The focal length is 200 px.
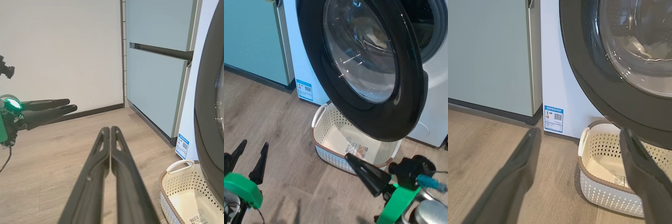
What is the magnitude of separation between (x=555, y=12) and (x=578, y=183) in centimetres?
49.1

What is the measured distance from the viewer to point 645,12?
17.35 inches

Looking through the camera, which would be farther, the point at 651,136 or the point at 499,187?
the point at 651,136

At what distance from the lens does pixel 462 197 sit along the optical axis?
620 millimetres

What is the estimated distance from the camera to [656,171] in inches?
2.67

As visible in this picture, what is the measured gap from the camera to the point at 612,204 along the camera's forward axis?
0.52 meters

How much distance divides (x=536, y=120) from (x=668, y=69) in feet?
1.66

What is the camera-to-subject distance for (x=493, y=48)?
61.9 cm

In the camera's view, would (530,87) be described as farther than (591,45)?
Yes

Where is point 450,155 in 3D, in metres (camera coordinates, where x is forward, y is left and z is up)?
(0.745, 0.379, -0.150)

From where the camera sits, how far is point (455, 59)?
0.70 meters

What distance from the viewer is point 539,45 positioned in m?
0.60

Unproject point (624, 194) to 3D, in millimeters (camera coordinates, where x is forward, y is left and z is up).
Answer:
(463, -148, -191)

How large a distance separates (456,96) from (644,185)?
2.834 feet

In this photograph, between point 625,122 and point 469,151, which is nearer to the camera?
point 625,122

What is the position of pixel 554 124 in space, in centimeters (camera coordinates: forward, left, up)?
(74.1, 1.8, -4.5)

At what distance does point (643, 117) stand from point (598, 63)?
171 millimetres

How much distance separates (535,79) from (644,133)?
367 millimetres

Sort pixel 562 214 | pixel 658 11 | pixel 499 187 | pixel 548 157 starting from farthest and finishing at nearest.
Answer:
pixel 548 157, pixel 562 214, pixel 658 11, pixel 499 187

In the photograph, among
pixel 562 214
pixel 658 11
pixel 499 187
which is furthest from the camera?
pixel 562 214

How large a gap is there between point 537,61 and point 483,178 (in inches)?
15.87

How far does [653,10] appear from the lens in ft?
1.42

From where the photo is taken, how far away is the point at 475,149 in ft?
2.50
